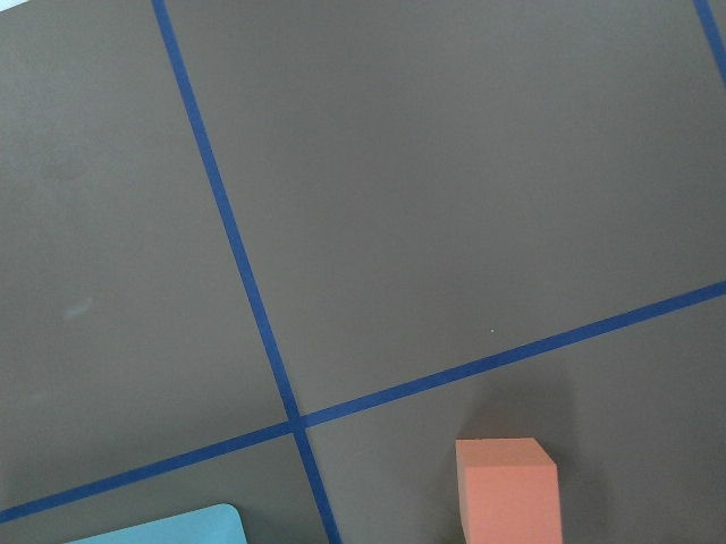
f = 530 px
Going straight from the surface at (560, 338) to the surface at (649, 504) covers 138 millimetres.
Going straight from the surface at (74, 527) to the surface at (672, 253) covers 501 millimetres.
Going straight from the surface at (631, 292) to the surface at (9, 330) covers 478 millimetres.
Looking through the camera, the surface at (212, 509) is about 399 millimetres away.
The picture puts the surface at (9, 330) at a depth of 415 millimetres.
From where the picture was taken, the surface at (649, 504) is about 384 millimetres away.
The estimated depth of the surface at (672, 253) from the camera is 384 millimetres.
